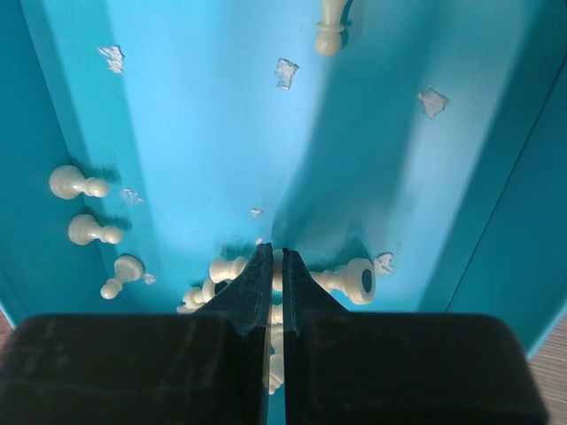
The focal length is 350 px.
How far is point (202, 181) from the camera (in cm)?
15.2
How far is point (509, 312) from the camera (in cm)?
10.0
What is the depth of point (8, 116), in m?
0.13
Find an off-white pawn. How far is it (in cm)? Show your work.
Pixel: (67, 181)
Edge pixels: (50, 182), (106, 182)
Apparent span = 106 - 50 = 56 px
Real span ≈ 2.5 cm
Depth = focal length * real span / apparent span = 350 * 2.5 / 56 = 15.6 cm
